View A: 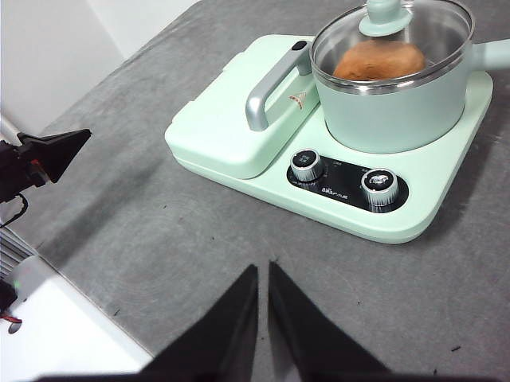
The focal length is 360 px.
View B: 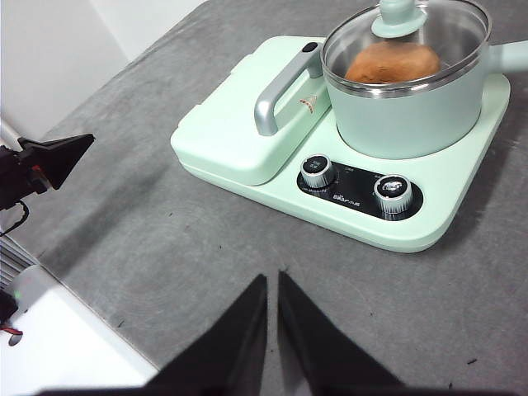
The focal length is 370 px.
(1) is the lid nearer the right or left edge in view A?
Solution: right
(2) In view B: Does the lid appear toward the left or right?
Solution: right
